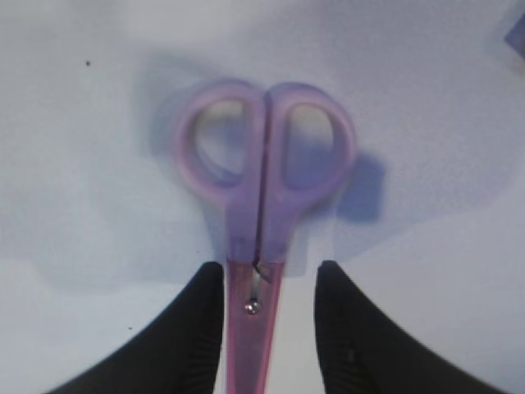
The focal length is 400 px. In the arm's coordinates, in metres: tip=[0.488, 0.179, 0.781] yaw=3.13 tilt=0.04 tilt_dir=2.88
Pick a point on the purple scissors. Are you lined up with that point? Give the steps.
Purple scissors: at (263, 207)
Going straight down, the gripper lands at: (269, 268)
Offset right in the image: about -0.002 m
Offset up in the image: about 0.021 m
Image right, in the arm's axes = (cos(yaw), sin(yaw)) = (cos(3.13), sin(3.13)) = (-1.000, 0.012)
Image up, in the arm's axes = (-sin(yaw), cos(yaw)) = (-0.012, -1.000)
Move = offset right * image right + offset up * image up = -0.002 * (-1.000, 0.012) + 0.021 * (-0.012, -1.000) = (0.002, -0.021) m
New position = tip + move = (0.488, 0.179) + (0.002, -0.021) = (0.490, 0.158) m
Distance to move = sqrt(0.002^2 + (-0.021)^2) = 0.021 m
Lined up (within 0.02 m)? 0.021 >= 0.02, so no
